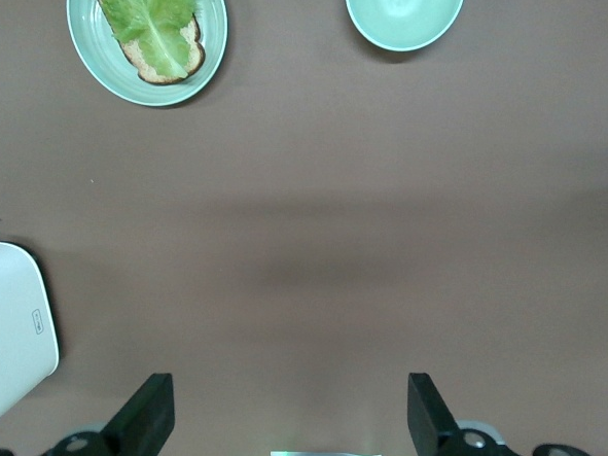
The distance of the surface at (545, 330) from the surface at (146, 70) is about 27 inches.
The depth of the surface at (146, 70) is 20 inches.
In the real scene, the surface at (264, 176) and the surface at (502, 261) are separated by 14 inches, point to point.
The straight-line distance between the surface at (400, 152) and the surface at (298, 99) is 6 inches.
The camera is separated from the surface at (502, 261) by 23 inches.
The distance between the camera and the surface at (298, 99) comes out to 21 inches.
The depth of the surface at (545, 330) is 24 inches.
